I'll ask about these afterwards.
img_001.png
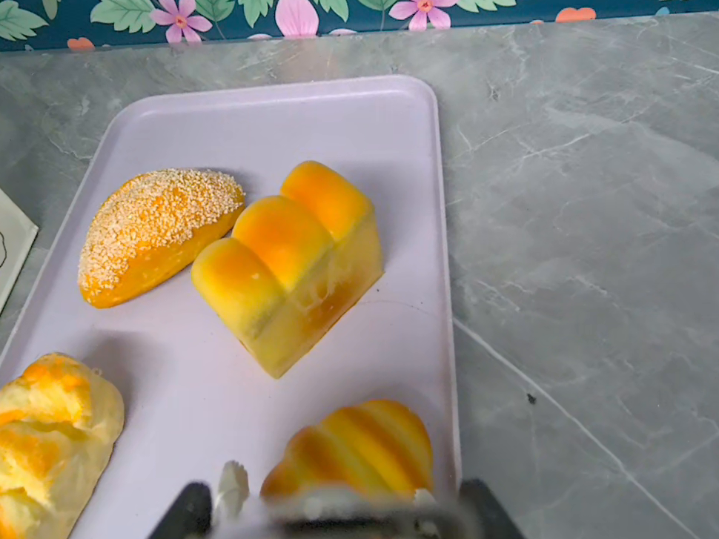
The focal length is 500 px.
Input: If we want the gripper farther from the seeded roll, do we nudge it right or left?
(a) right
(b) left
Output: (a)
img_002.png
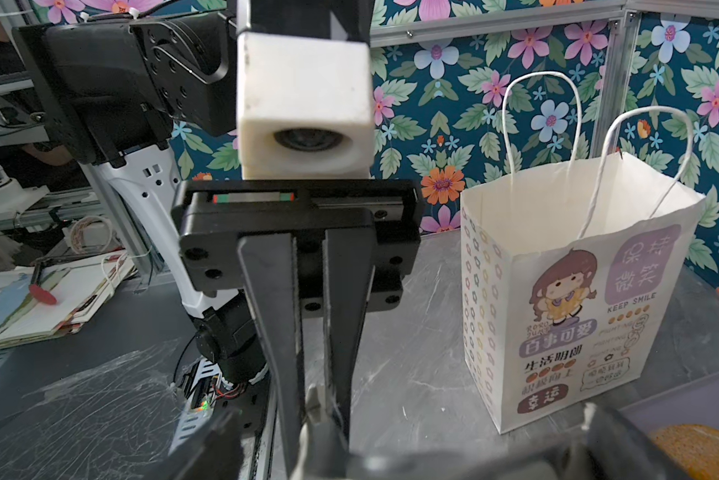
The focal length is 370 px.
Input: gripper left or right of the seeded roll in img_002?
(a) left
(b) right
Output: (a)
